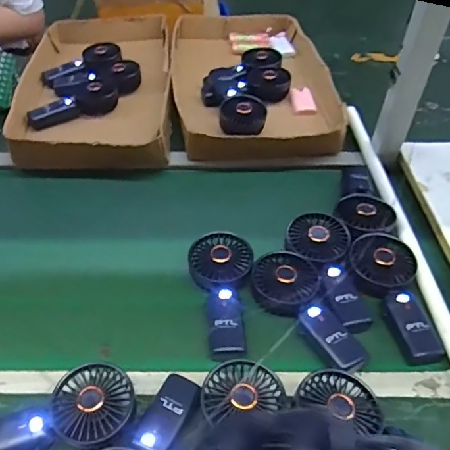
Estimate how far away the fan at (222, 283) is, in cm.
62.1
